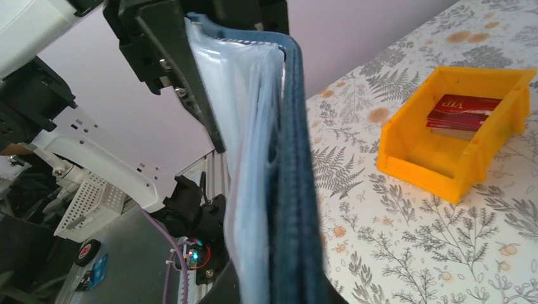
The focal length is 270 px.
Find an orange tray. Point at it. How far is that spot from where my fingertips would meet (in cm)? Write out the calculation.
Where the fingertips would meet: at (275, 251), depth ≈ 9.5 cm
Orange tray: at (439, 161), depth ≈ 39.7 cm
Ahead = object depth − fingertip depth = 39.7 − 9.5 = 30.2 cm
Right of the fingertips ≈ 24.7 cm
Down from the fingertips ≈ -2.3 cm
Distance = √(ahead² + right² + down²) = √(30.2² + 24.7² + (-2.3)²) = 39.1 cm
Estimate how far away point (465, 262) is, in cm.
30.3
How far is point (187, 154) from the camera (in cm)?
80.2
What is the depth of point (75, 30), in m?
0.571
